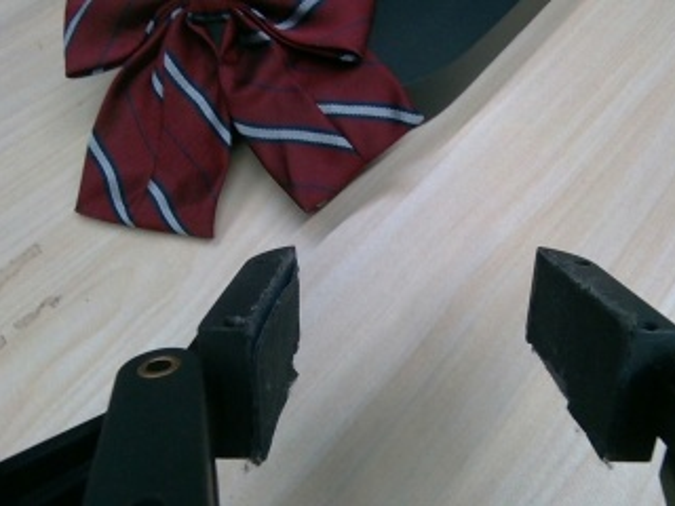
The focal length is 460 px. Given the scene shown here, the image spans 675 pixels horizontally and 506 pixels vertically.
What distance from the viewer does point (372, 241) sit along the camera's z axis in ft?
0.611

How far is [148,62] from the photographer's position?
0.193 metres

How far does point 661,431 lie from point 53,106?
27.1 cm

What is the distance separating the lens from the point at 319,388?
6.43 inches

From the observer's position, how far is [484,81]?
21.9 centimetres

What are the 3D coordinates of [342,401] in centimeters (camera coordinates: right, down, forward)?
(0.2, 5.2, 16.0)

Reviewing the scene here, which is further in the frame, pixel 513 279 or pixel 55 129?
pixel 55 129

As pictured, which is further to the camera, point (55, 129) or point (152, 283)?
point (55, 129)

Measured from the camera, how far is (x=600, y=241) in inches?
6.97

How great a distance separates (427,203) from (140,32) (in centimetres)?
13.5

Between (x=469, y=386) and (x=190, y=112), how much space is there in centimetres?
15.1

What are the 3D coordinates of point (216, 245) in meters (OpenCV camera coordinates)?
(-0.049, -0.003, 0.192)

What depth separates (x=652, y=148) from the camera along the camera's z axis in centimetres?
19.4

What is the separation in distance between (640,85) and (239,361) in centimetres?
23.5

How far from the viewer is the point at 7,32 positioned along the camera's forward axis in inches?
10.34

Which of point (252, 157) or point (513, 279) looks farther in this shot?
point (252, 157)

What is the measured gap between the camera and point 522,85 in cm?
21.6
